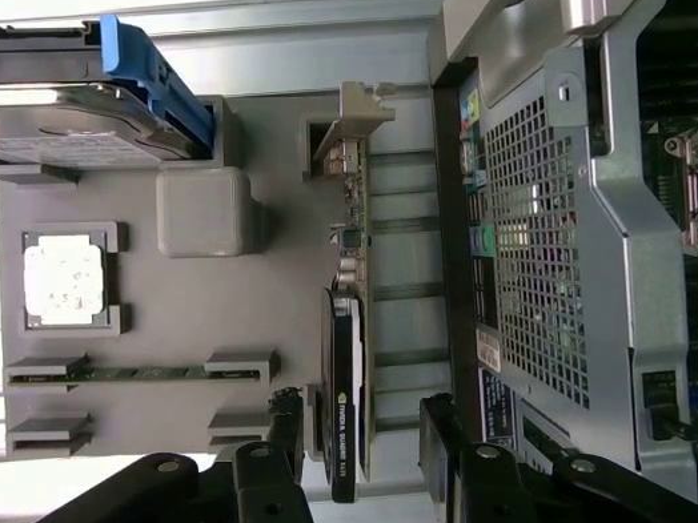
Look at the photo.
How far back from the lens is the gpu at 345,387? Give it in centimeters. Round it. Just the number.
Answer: 22
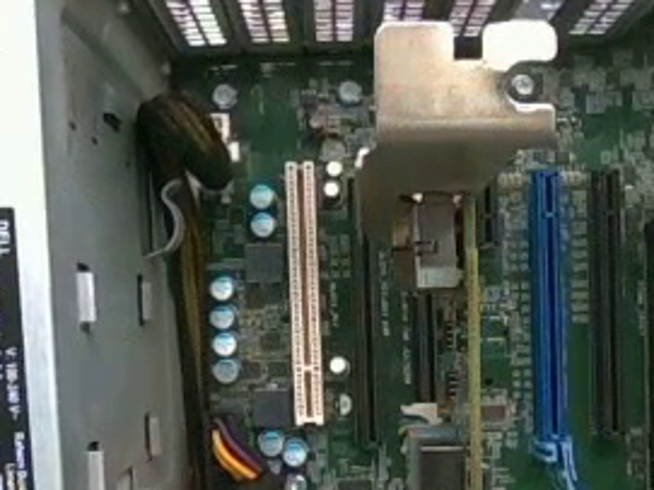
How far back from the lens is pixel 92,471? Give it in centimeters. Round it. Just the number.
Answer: 20
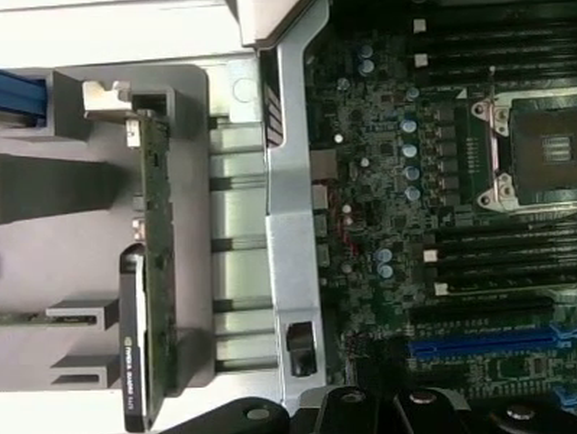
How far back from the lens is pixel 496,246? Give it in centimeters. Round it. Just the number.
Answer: 34
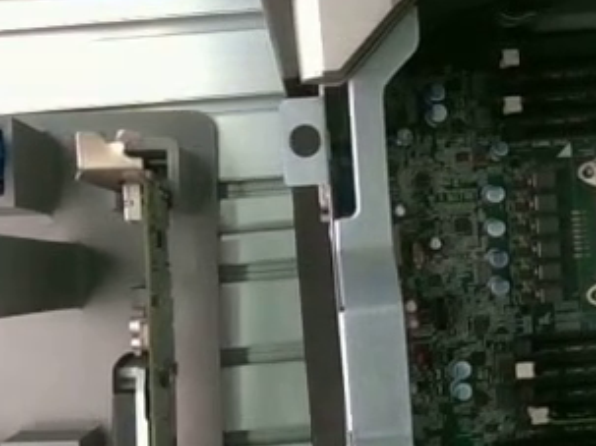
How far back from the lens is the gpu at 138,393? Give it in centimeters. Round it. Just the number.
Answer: 28
